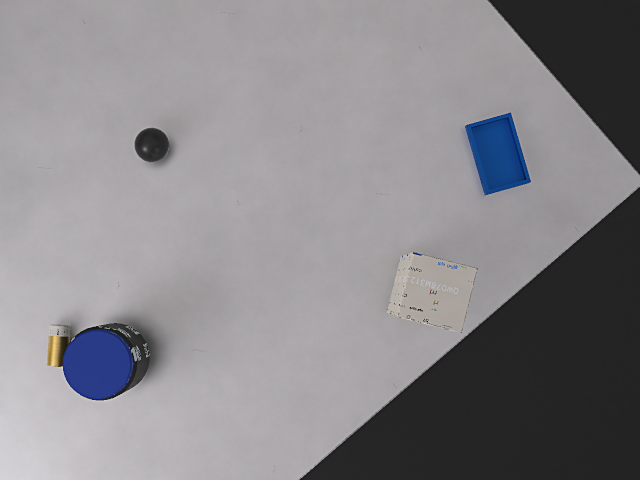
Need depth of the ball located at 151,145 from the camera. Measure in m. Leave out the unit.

1.48

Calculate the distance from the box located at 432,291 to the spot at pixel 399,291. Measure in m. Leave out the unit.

0.08

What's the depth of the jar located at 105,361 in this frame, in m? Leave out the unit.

1.38

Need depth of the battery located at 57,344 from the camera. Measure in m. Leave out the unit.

1.48

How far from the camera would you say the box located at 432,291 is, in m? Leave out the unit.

1.31

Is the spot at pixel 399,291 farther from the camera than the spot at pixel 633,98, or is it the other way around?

spot at pixel 633,98

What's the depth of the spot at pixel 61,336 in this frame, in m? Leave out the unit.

1.49

